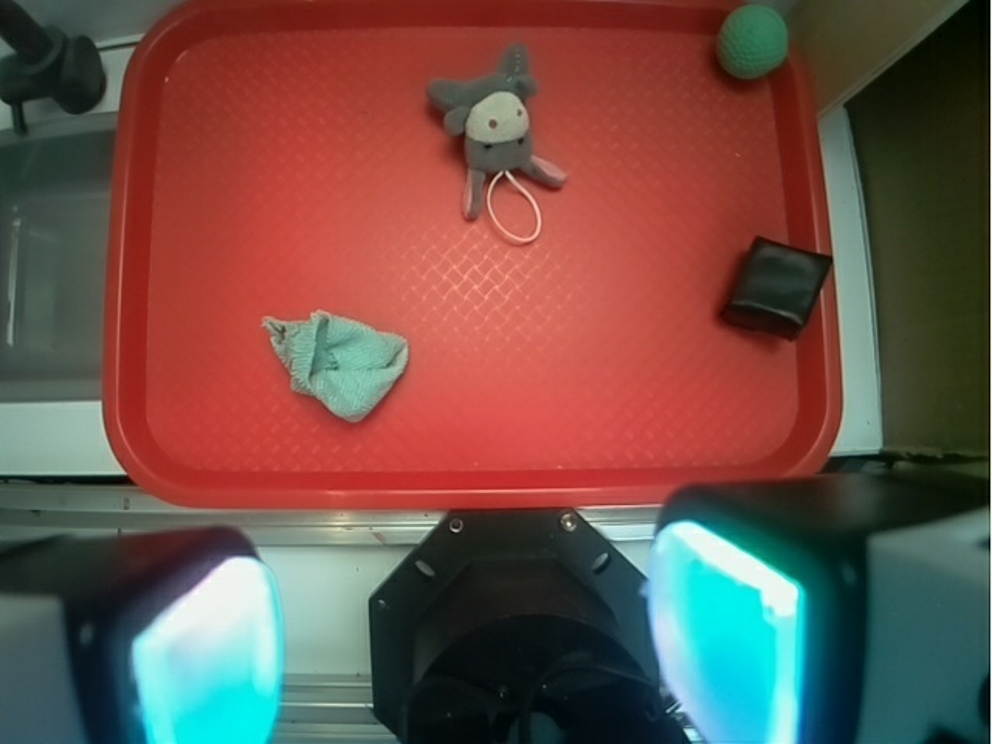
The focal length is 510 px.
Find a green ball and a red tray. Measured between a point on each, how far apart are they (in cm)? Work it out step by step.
Green ball: at (752, 39), depth ≈ 27.6 cm
Red tray: at (467, 473), depth ≈ 28.8 cm
Gap in the image plane ≈ 29.9 cm
Depth gap = 28.8 − 27.6 = 1.2 cm
Total distance = √(gap in the image plane² + depth gap²) = √(29.9² + 1.2²) = 29.9 cm
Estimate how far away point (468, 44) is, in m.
0.308
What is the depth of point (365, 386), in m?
0.279
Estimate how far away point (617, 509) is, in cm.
28.1
